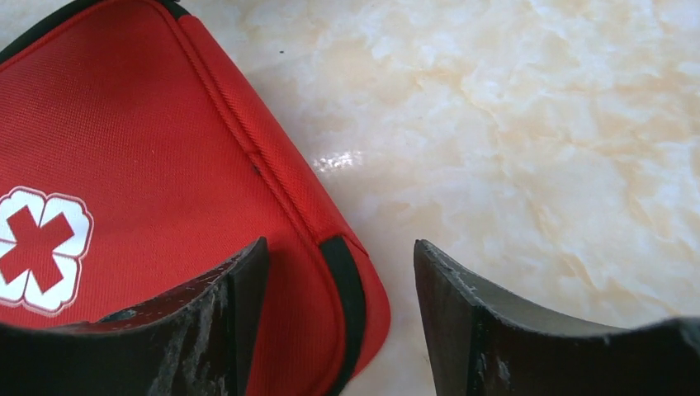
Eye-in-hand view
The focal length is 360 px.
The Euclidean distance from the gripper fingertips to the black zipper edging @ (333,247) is 0.7 centimeters.
